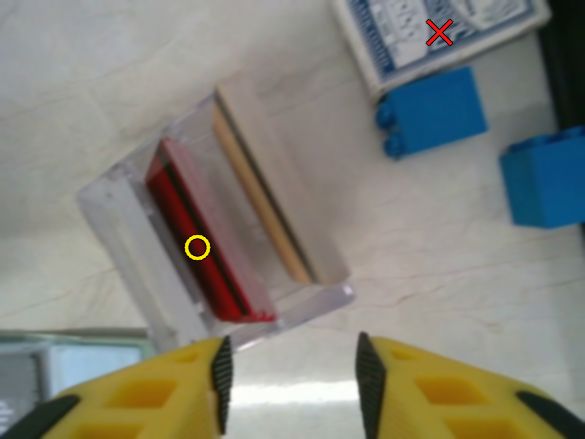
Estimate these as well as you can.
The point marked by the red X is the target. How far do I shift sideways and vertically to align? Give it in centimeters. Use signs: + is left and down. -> (-7.3, -7.8)
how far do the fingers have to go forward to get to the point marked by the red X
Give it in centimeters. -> 13.3
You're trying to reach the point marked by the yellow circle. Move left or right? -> left
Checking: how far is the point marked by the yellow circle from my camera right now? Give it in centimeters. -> 16.3
